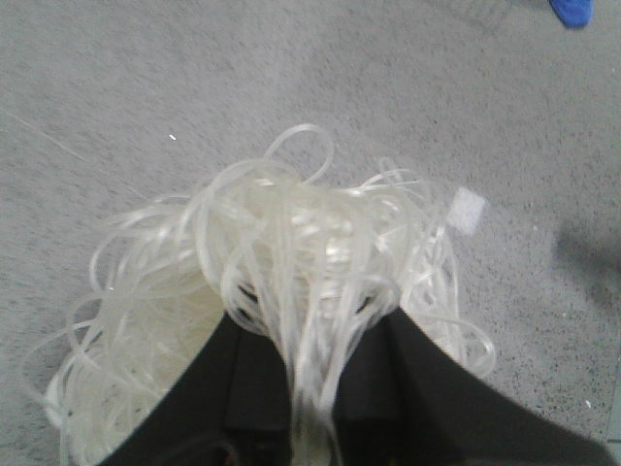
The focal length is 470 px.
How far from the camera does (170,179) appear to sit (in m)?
0.376

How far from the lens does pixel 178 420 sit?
0.225ft

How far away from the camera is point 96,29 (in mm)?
449

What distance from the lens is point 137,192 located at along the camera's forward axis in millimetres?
363

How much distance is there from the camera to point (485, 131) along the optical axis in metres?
0.483

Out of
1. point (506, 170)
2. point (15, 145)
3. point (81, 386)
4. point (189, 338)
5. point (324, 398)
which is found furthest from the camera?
point (506, 170)

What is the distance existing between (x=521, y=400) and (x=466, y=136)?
247mm

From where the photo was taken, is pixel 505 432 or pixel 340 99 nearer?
pixel 505 432

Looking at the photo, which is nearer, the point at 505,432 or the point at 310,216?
the point at 505,432

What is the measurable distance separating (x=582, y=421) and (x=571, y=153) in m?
0.269

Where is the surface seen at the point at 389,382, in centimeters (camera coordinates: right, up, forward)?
(1.4, -3.0, 8.5)

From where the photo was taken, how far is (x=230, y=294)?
0.099m

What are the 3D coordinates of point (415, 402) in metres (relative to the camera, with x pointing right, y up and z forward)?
(0.016, -0.029, 0.074)

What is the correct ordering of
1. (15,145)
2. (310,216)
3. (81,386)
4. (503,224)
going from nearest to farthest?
(310,216) → (81,386) → (15,145) → (503,224)

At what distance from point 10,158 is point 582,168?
0.513 metres

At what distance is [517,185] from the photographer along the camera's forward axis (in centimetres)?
45.1

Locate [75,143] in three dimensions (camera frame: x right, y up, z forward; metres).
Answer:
(-0.185, 0.054, 0.376)

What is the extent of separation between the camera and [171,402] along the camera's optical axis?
7.3 cm

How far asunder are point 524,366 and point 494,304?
0.049 m

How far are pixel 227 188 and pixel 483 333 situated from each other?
11.45 inches

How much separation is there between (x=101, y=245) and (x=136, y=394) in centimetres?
18.3

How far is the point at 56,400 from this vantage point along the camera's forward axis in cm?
27.2

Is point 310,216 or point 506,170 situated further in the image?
point 506,170
